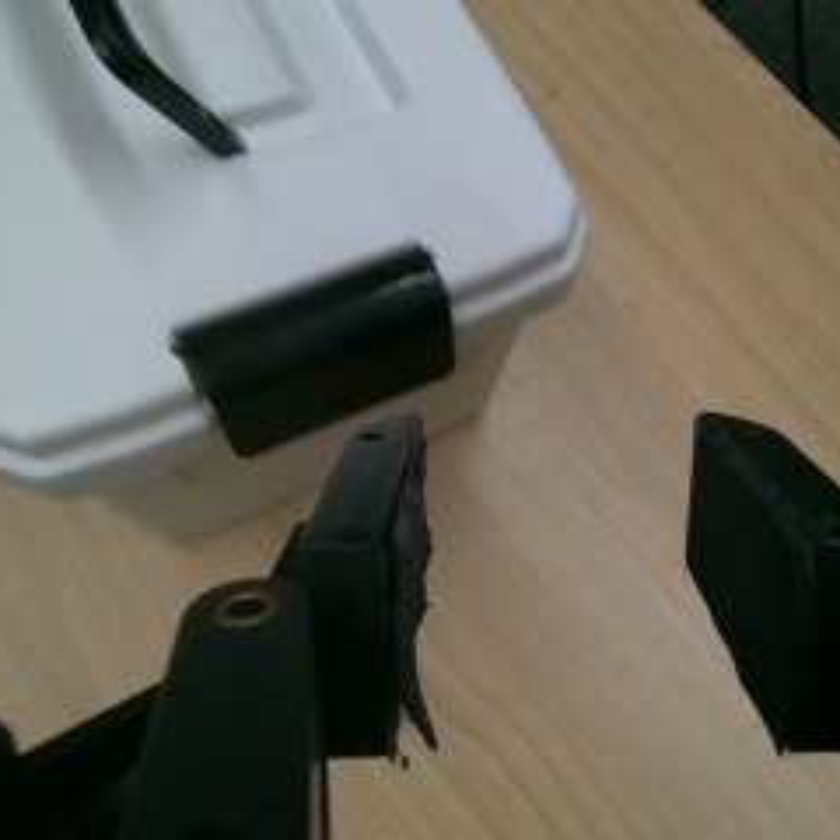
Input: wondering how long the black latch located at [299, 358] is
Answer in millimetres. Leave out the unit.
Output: 63
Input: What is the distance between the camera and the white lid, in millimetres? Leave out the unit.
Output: 196
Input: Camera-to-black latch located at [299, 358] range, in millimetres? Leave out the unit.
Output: 181
